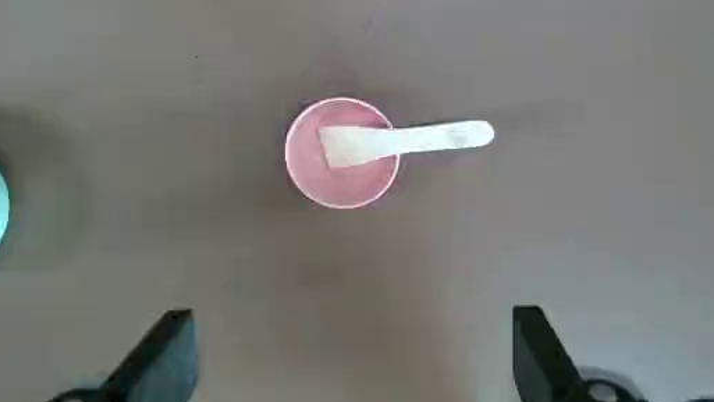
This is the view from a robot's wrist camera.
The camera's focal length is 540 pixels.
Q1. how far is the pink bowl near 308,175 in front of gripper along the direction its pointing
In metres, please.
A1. 0.428

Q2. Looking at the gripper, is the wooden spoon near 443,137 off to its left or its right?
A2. right

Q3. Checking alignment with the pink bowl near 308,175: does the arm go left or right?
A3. left

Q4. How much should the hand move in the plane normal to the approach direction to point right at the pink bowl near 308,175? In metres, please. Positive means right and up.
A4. -0.081, -0.053

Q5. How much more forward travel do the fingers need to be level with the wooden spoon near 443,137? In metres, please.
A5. 0.372

